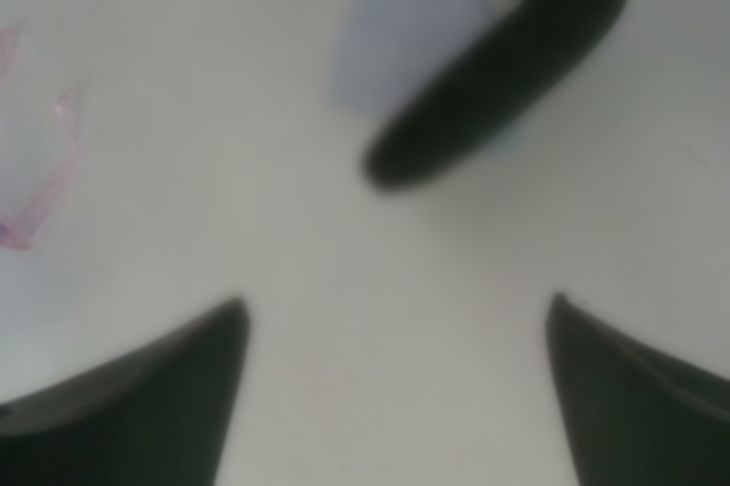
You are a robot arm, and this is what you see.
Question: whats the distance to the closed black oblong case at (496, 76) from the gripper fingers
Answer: 14.7 centimeters

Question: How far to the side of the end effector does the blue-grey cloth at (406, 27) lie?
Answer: 0.6 centimeters right

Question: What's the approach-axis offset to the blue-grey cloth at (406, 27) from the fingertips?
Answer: 23.9 centimeters

